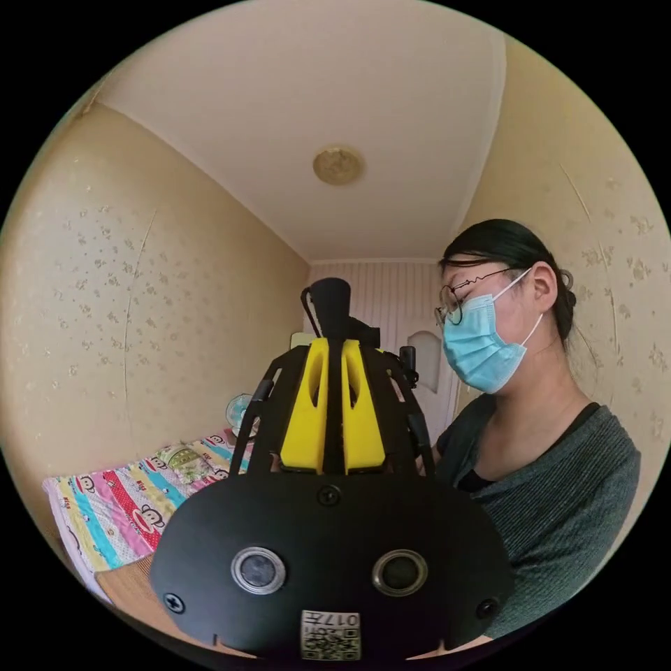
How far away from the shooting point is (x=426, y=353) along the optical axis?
98.56 inches

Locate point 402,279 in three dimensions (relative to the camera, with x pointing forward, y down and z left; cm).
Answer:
(262.6, -89.5, -90.3)

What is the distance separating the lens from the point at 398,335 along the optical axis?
8.533 feet

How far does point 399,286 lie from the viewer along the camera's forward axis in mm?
2633

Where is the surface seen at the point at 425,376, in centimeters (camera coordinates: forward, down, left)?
(249.1, 45.8, -116.2)

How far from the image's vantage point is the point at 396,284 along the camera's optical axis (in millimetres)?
2643

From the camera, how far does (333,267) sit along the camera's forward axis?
288.3 cm

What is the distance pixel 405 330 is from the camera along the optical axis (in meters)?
2.58

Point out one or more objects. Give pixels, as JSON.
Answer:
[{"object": "person", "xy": [538, 447]}, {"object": "black pants", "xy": [330, 306]}, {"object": "colourful cartoon sheet", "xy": [112, 503]}]

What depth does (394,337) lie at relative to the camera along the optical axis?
8.564 ft

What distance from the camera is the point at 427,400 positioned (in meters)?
2.46
